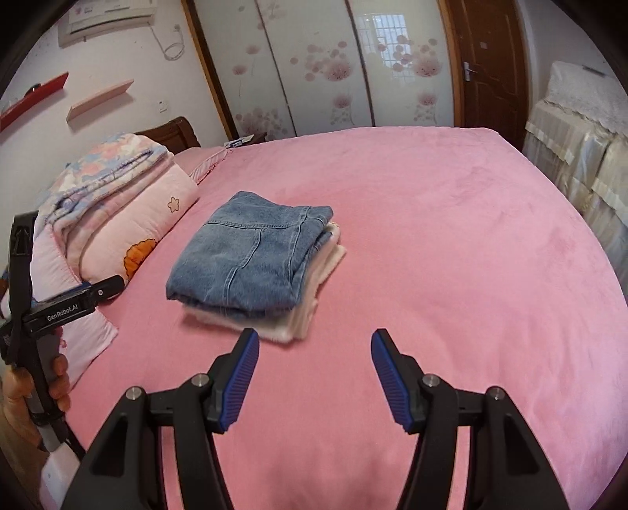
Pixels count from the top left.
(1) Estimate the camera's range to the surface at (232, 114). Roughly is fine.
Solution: 75 inches
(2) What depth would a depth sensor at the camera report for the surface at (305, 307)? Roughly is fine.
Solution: 15 inches
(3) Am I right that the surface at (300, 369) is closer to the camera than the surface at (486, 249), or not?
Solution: Yep
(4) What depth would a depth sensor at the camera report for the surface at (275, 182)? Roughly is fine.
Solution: 35 inches
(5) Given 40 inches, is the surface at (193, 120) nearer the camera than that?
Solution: Nope
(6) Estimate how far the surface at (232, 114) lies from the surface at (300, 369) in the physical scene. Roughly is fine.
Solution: 96 inches
